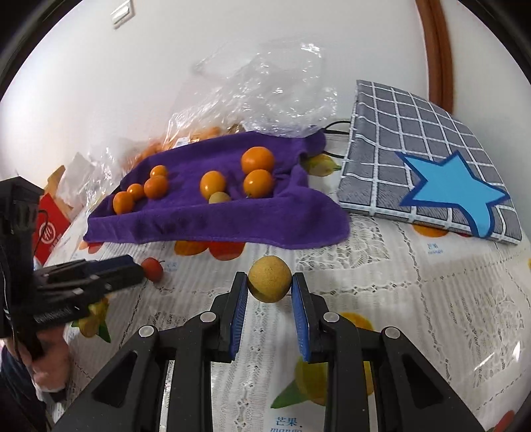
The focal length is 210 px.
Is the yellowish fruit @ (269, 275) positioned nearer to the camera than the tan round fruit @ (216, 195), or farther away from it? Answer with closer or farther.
closer

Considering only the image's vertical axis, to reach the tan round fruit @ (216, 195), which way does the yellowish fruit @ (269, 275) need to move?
up

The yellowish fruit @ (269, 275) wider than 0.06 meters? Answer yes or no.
no

